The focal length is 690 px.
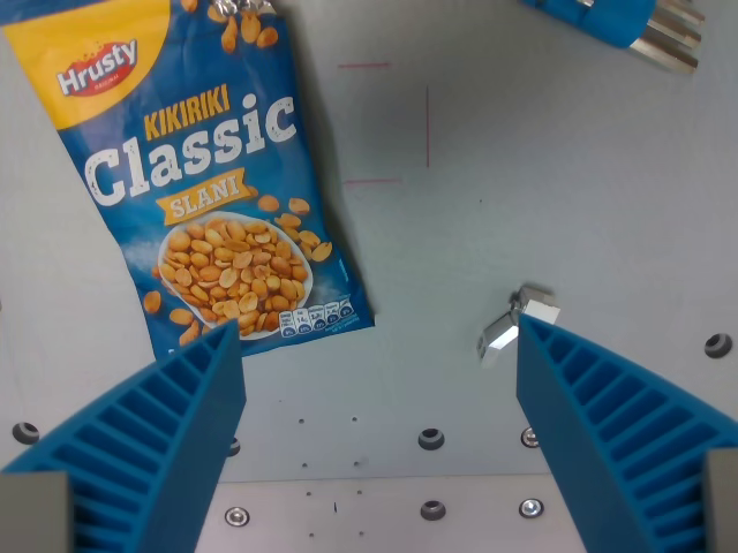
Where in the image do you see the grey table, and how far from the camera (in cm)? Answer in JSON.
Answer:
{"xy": [519, 195], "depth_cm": 41.2}

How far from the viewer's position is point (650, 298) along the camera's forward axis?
0.438 metres

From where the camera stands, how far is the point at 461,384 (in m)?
0.459

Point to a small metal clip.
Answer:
(516,320)

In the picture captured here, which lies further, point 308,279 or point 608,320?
point 608,320

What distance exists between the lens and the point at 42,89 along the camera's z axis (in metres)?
0.358

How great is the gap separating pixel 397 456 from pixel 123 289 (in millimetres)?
211

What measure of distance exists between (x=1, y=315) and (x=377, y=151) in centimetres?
25.6

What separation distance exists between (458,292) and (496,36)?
5.92 inches

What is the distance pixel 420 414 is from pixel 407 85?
0.698 ft

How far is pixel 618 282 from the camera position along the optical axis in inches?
17.09

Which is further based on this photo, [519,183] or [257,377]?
[257,377]

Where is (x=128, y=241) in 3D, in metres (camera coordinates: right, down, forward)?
(-0.137, -0.024, 0.393)

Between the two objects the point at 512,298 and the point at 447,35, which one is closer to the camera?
the point at 447,35

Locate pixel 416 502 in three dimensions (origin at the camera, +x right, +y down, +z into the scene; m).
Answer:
(0.031, 0.153, 0.489)

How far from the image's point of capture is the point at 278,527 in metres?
0.495

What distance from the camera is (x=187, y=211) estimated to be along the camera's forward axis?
1.245ft

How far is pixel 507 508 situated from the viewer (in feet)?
1.612

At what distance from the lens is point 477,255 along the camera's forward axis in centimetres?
42.6
